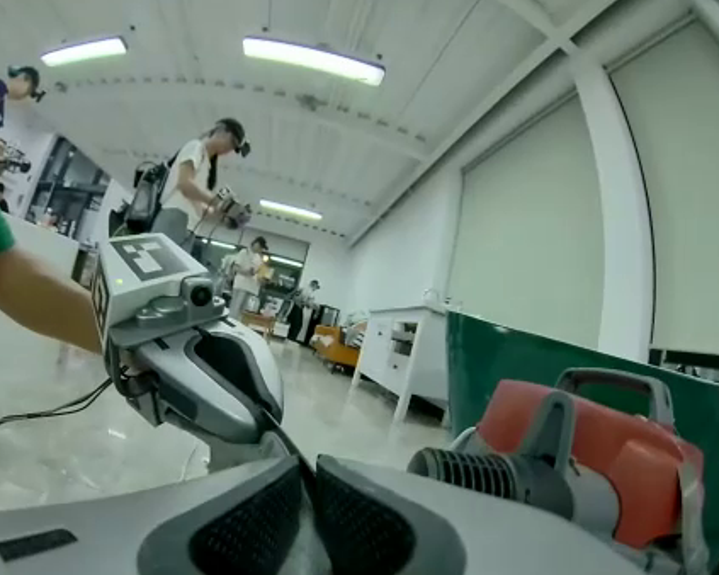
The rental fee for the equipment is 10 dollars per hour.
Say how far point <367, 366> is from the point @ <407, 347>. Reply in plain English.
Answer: It comes to 0.57m.
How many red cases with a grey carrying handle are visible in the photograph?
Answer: There is one red case with a grey carrying handle.
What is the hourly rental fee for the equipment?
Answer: The rental fee is 10 dollars per hour.
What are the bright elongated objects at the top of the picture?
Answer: Ceiling lights.
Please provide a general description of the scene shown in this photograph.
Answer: The photograph shows a bright indoor room with white walls, a pale glossy floor and a white ceiling. Several people are present, and some of them are wearing head-mounted gear. Gripper devices occupy the foreground.
